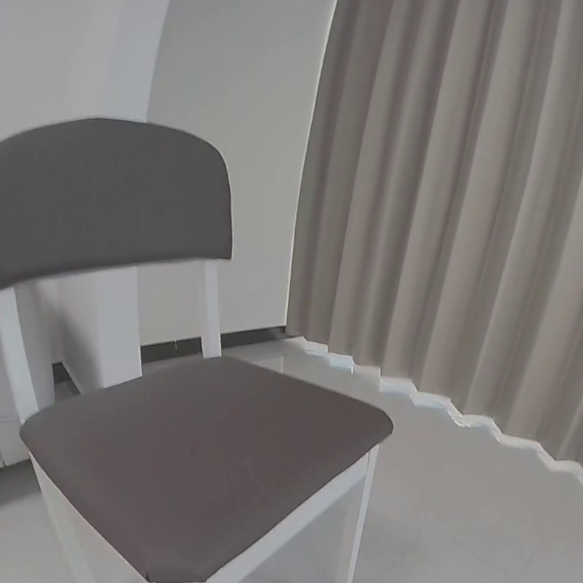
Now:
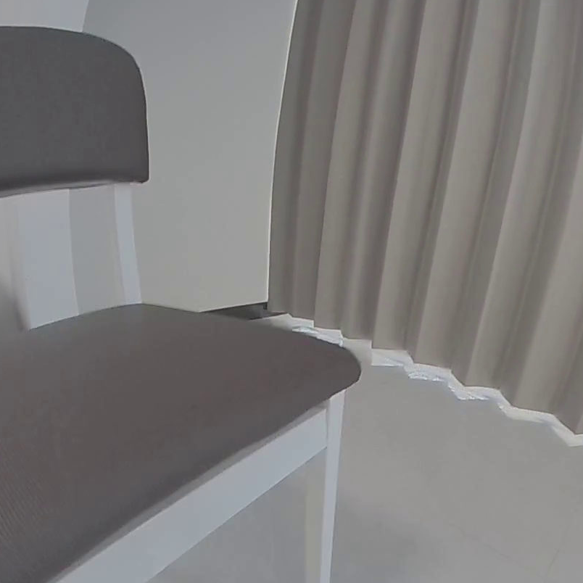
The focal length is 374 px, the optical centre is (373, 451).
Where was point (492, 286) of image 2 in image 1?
[489, 329]
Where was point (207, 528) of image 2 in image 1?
[305, 523]
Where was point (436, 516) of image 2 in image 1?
[433, 526]
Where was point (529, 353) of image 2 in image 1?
[519, 389]
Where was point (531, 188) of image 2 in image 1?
[527, 244]
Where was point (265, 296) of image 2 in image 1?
[284, 321]
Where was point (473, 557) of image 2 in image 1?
[461, 560]
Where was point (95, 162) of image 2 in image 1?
[196, 252]
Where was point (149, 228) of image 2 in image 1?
hidden
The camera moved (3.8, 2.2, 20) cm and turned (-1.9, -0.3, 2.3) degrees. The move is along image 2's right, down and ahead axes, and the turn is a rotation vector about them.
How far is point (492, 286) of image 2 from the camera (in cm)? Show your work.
In image 1: (489, 329)
Lens distortion: too large to triangulate
Depth by eye ≈ 121.8 cm
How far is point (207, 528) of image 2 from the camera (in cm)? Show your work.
In image 1: (305, 523)
Lens distortion: too large to triangulate
Depth by eye ≈ 24.1 cm
